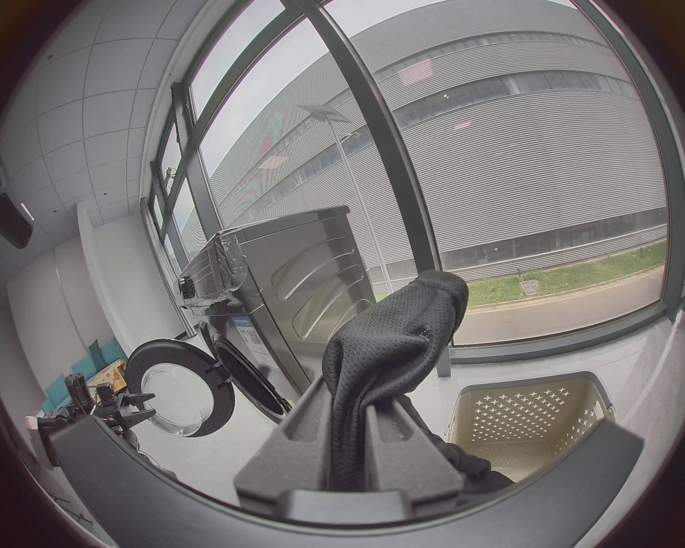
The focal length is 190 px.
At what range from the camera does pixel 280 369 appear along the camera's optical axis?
280 millimetres

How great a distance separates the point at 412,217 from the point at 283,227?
0.429 meters

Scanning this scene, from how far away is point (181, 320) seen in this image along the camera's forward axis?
2921 millimetres

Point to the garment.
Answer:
[390, 349]

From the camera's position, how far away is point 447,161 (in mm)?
557

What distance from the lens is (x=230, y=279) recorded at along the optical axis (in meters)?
0.239

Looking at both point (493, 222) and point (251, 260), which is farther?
point (493, 222)

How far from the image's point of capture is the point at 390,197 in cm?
70.2

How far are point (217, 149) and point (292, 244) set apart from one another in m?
1.519

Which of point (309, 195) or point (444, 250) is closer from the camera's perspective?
point (444, 250)

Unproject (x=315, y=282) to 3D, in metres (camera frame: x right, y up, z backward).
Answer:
(-0.057, -0.017, -0.379)

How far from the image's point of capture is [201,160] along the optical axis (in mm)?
1266

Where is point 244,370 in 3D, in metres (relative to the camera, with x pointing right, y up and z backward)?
(-0.370, -0.367, -0.601)

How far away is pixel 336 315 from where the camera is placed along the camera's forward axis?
0.418 meters

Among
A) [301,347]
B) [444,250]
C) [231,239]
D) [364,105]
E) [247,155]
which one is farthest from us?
[247,155]

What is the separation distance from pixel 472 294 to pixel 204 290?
35.92 inches

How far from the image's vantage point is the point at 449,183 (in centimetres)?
59.0

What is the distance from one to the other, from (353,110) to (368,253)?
641 millimetres
